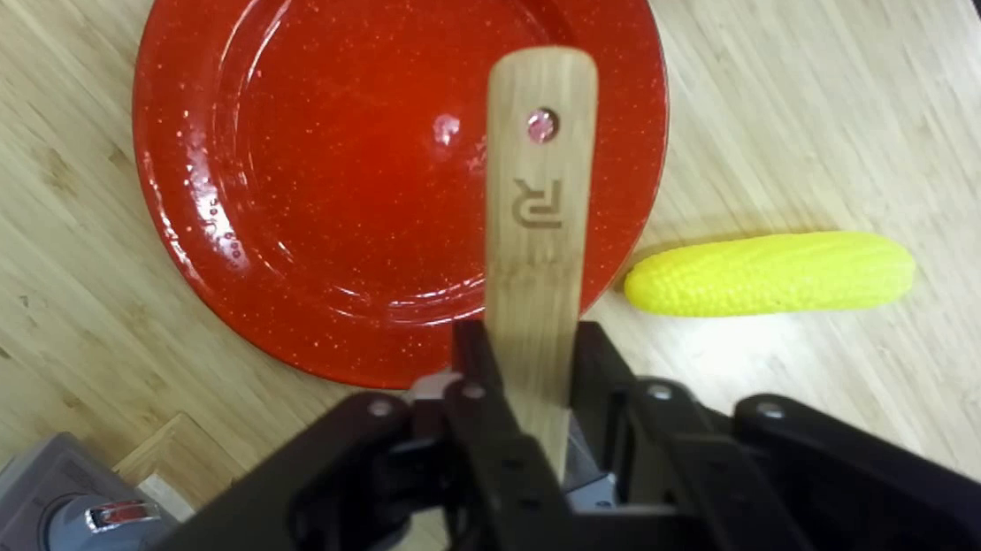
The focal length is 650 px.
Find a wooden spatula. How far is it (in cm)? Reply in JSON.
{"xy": [544, 78], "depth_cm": 14.1}
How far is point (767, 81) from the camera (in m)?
0.35
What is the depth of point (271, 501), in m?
0.09
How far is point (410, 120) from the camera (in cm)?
33.1
